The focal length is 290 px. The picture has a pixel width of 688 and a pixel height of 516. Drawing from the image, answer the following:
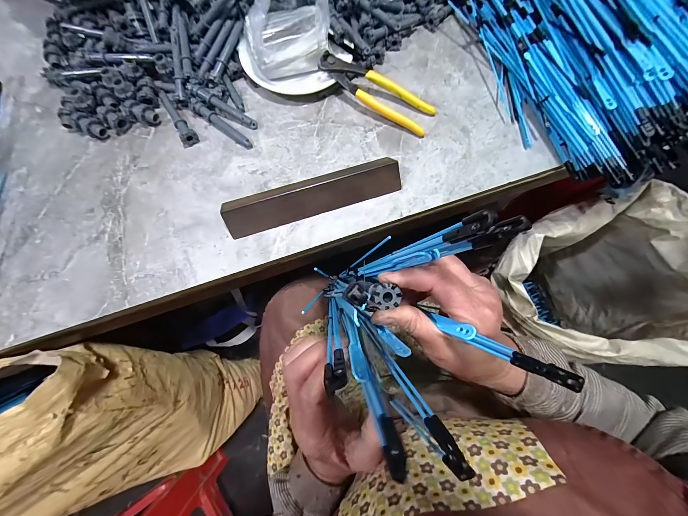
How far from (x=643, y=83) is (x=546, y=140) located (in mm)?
99

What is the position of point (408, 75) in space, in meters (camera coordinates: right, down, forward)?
(0.094, -0.265, 0.429)

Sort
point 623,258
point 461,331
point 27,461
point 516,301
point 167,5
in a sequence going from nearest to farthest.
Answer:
point 461,331 → point 27,461 → point 167,5 → point 516,301 → point 623,258

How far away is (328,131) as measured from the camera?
400 millimetres

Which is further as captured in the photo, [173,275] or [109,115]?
[109,115]

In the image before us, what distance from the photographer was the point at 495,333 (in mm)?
204

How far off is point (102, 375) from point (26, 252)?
0.566ft

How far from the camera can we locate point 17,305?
0.331m

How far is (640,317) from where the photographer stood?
76.3 centimetres

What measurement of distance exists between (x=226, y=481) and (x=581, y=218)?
1200mm

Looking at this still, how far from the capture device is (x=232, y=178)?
1.233 ft

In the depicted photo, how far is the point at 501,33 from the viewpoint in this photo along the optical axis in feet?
1.340

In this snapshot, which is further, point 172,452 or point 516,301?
point 172,452

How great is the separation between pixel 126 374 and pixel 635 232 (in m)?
1.023

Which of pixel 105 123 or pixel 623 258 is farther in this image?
pixel 623 258

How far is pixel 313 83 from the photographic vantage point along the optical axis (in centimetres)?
41.6

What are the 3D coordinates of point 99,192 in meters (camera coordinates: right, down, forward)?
(-0.306, -0.082, 0.369)

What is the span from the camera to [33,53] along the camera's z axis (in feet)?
1.422

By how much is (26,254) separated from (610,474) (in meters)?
0.573

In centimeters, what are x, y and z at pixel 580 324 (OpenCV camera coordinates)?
(76.7, 21.6, 95.6)

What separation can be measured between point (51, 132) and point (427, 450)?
579 millimetres

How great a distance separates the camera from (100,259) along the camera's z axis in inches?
13.60

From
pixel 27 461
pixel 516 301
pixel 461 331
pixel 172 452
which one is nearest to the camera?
pixel 461 331
